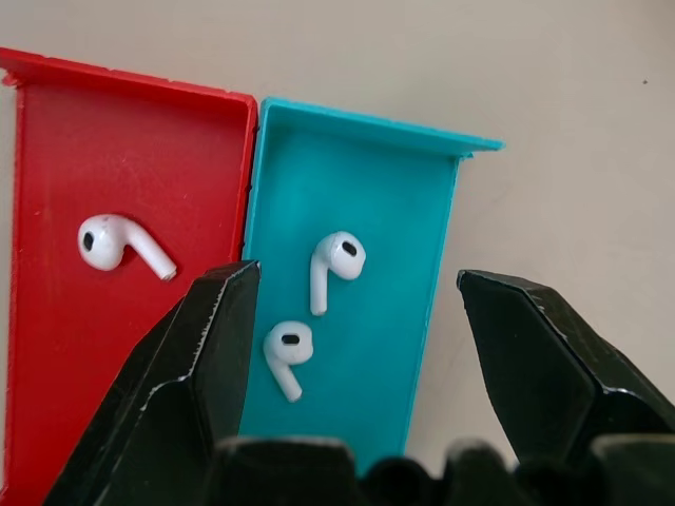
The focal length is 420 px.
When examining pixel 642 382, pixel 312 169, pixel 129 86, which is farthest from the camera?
pixel 312 169

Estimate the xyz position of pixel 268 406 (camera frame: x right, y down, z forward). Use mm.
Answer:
(-23, 57, 152)

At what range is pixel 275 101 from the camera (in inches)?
4.35

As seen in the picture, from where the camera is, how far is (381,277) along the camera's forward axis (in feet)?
0.501

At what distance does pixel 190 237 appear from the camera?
14.3cm

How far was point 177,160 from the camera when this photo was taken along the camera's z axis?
13.9cm

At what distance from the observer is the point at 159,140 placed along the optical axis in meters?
0.137

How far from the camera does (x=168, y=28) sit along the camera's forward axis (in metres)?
0.134

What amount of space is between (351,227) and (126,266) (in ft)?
0.259

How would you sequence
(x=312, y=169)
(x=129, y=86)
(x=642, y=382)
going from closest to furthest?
(x=642, y=382), (x=129, y=86), (x=312, y=169)

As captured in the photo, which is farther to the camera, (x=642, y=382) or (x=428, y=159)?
(x=428, y=159)

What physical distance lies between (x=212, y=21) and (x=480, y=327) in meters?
0.125

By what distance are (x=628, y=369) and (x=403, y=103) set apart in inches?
4.52

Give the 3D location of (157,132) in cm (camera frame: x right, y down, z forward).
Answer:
(-5.7, -3.9, 13.6)

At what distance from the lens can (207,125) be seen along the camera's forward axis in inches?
5.43

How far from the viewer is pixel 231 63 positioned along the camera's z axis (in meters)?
0.138

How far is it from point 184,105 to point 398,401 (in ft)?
0.425

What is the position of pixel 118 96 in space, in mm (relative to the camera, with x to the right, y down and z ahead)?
(-68, -50, 132)

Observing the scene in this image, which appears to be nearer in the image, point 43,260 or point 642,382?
point 642,382

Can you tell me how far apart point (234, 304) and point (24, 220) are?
10.2 centimetres

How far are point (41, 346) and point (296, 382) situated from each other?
0.293 feet

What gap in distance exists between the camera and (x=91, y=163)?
0.135 meters
